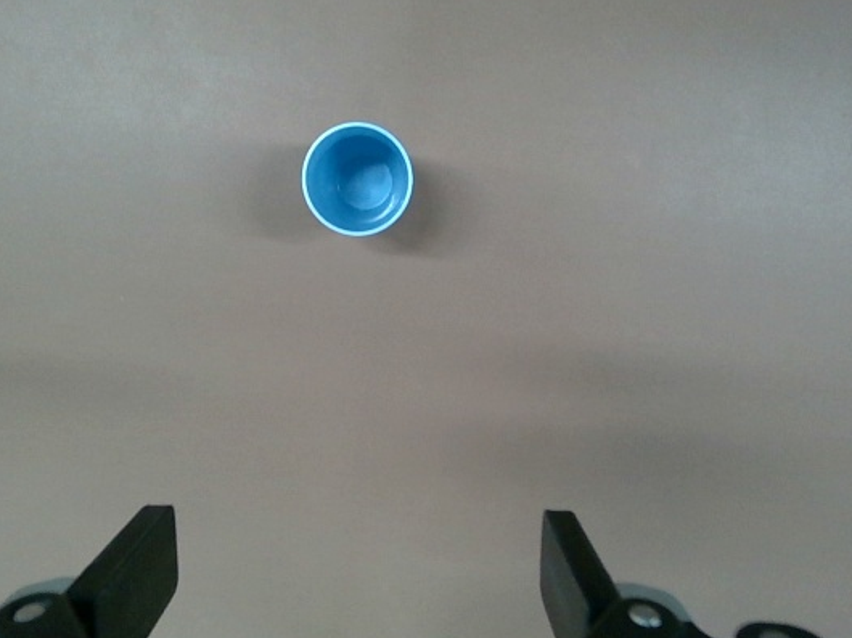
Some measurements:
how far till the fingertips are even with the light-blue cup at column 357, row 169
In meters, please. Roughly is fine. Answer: 0.37 m.
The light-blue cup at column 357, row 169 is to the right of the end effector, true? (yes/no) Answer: No.
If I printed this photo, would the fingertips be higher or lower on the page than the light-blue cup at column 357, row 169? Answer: Lower.
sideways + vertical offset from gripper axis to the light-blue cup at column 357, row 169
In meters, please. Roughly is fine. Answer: Left: 0.03 m, then up: 0.12 m.
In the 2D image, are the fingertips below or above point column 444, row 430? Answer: Below.
